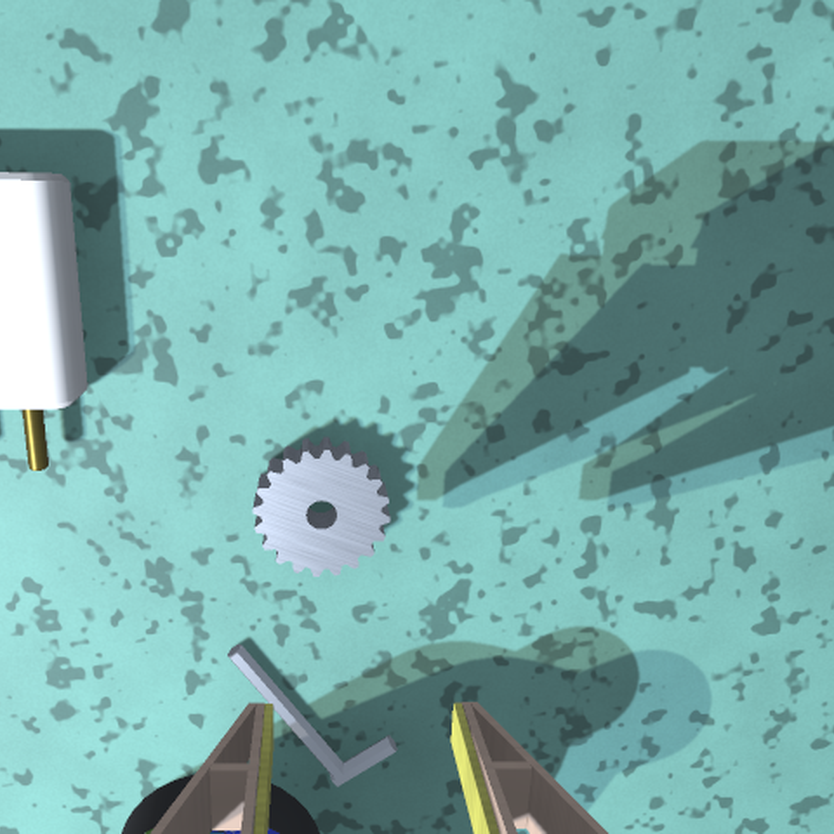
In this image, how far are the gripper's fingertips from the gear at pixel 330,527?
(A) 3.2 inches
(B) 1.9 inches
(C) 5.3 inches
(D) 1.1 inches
B
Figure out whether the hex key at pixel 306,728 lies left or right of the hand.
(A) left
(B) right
A
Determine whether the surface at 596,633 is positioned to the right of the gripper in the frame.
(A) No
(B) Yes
B
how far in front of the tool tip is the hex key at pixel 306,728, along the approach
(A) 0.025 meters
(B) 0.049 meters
B
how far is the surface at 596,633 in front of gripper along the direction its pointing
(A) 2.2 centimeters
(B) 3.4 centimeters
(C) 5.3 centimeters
C
